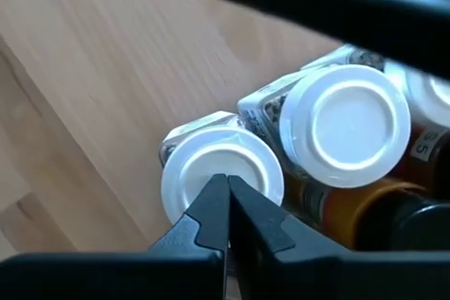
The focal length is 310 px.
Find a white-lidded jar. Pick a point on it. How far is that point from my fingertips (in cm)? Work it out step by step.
Where the fingertips would meet: at (228, 187), depth ≈ 10.9 cm
White-lidded jar: at (345, 119), depth ≈ 10.2 cm
Forward = object depth - fingertip depth = 10.2 - 10.9 = -0.7 cm
Right of the fingertips ≈ 3.9 cm
Down from the fingertips ≈ -2.4 cm
Total distance = sqrt(forward^2 + right^2 + down^2) = sqrt((-0.7)^2 + 3.9^2 + (-2.4)^2) = 4.6 cm
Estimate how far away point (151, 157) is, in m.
0.212
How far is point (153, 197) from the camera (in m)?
0.215
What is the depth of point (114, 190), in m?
0.214
